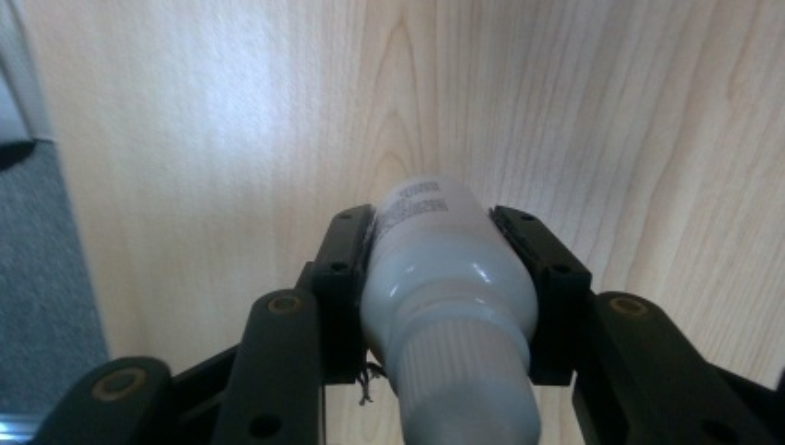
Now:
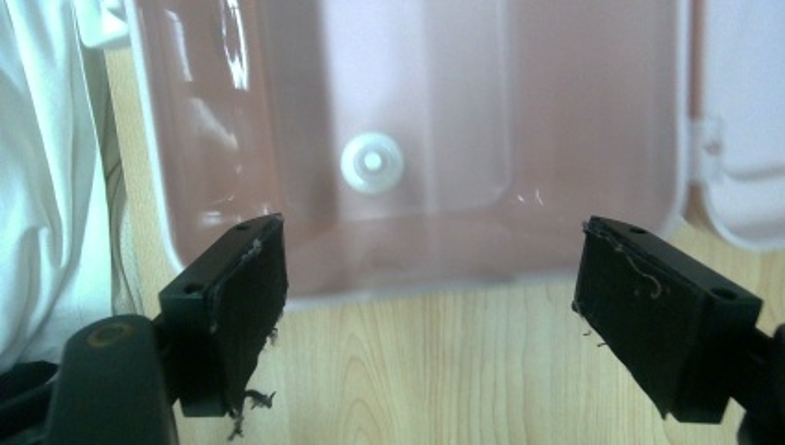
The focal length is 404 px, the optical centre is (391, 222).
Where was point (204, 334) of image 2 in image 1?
on the gripper
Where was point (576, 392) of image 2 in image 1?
[715, 253]
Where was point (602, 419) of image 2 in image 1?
[736, 298]
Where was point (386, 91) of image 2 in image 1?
out of view
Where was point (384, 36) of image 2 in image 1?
out of view
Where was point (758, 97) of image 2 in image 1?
out of view
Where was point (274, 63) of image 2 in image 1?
out of view
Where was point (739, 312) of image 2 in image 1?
on the gripper
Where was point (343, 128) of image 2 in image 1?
out of view
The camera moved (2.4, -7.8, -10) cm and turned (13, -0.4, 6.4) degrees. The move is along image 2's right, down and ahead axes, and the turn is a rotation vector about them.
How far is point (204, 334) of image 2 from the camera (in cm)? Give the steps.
Match in image 1: it moves with the camera, so can't triangulate
Depth by eye ≈ 6.6 cm
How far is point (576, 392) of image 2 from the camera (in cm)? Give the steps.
Match in image 1: (715, 253)
Lens distortion: small
Corrected for the turn = (715, 253) rotated by (-13, 0.4, -6.4) degrees = (738, 310)
Parallax in x = 738 - 576 = 162 px
Pixels from centre = 738 - 391 = 347 px
Depth = (focal length · move right - pixels from centre · move ahead) / parallax = (404 · 2.4 - 347 · (-10)) / 162 = (969.6 - (-3470)) / 162 = 4439.6 / 162 = 27.4 cm
